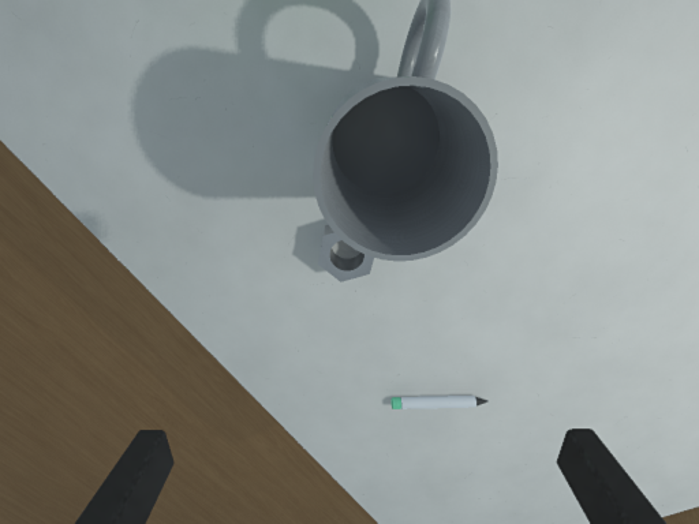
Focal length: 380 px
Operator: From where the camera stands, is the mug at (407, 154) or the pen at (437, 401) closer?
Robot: mug
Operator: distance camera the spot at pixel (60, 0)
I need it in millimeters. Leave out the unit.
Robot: 219
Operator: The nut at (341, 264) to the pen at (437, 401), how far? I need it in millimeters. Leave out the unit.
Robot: 165
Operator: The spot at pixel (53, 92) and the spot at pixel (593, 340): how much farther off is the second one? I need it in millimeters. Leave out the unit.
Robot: 82
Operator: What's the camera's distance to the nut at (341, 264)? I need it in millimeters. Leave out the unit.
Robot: 281
